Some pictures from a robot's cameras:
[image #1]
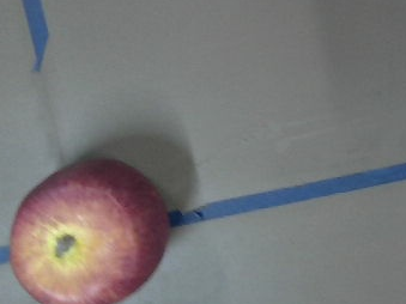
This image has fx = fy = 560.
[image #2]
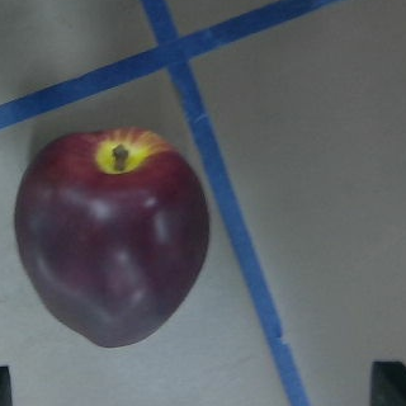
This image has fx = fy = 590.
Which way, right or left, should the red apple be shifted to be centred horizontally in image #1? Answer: Right
